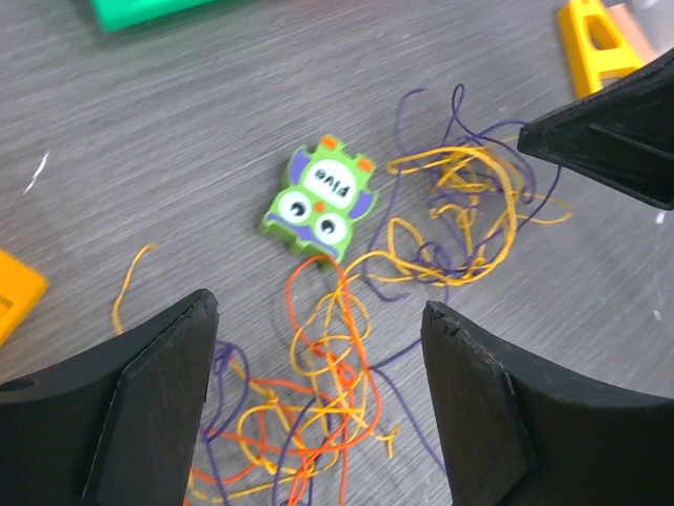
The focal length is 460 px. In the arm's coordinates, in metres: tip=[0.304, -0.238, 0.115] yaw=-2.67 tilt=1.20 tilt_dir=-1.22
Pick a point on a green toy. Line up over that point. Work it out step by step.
Green toy: at (325, 199)
Going straight down, the gripper lands at: (262, 345)
Offset right in the image ≈ 0.028 m
Offset up in the image ≈ 0.080 m
Image right, in the arm's axes = (cos(yaw), sin(yaw)) = (cos(-2.67), sin(-2.67)) = (-0.891, -0.454)
Image up, in the arm's axes = (-sin(yaw), cos(yaw)) = (0.454, -0.891)
Move = offset right × image right + offset up × image up = 0.028 × (-0.891, -0.454) + 0.080 × (0.454, -0.891) = (0.011, -0.084) m
Goal = tip + move = (0.304, -0.238) + (0.011, -0.084) = (0.315, -0.322) m
Length of the move = √(0.011² + (-0.084)²) = 0.085 m
Already lined up (within 0.02 m)? 0.085 ≥ 0.02, so no
